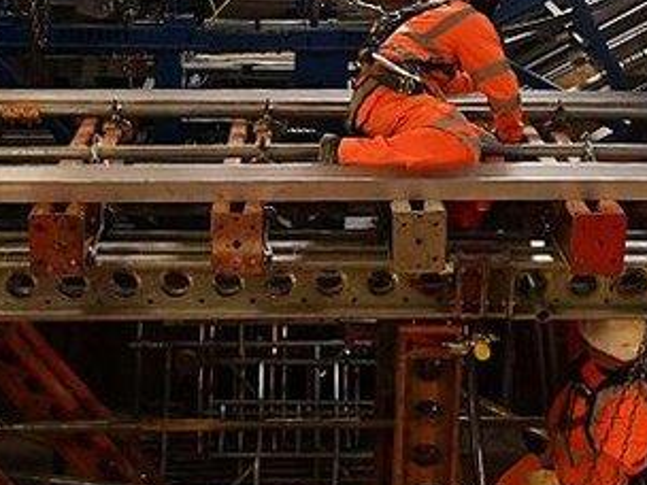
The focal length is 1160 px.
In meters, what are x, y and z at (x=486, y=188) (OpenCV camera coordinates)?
(0.60, -0.21, 4.31)

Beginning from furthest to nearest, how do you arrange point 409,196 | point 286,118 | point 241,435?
point 241,435, point 286,118, point 409,196

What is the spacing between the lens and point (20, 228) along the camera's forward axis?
189 inches

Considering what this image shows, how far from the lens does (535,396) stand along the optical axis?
7865 millimetres

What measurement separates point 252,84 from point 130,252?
3070mm

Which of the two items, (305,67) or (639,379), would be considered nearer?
(639,379)

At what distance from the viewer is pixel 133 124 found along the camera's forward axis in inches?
205

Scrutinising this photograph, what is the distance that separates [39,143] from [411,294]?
2070 mm

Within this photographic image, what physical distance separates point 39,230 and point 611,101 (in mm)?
2751

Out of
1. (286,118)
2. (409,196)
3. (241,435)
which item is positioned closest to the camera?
(409,196)

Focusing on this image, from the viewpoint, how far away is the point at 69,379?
18.6 ft

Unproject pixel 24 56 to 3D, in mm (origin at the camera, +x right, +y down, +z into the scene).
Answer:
(-1814, -1131, 6947)

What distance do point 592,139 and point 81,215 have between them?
2.15 m

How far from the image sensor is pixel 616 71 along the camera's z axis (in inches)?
269

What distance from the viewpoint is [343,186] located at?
4346mm

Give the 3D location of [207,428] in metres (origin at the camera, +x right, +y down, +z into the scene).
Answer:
(-0.50, 0.78, 5.08)

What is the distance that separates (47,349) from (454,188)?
2349 millimetres

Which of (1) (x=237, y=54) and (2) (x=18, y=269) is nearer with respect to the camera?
(2) (x=18, y=269)

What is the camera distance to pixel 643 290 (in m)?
4.52

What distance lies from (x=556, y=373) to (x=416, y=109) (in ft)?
11.1

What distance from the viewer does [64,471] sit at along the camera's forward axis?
6.39m

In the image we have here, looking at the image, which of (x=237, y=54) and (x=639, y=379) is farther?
(x=237, y=54)

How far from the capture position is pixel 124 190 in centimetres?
432
